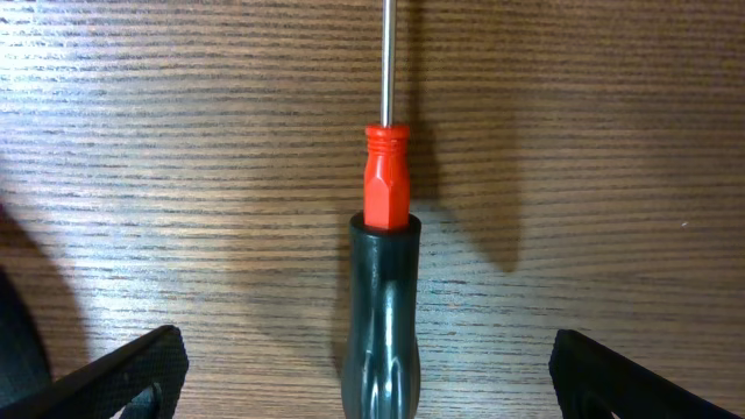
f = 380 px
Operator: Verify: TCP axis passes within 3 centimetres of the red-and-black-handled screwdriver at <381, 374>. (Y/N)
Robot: Y
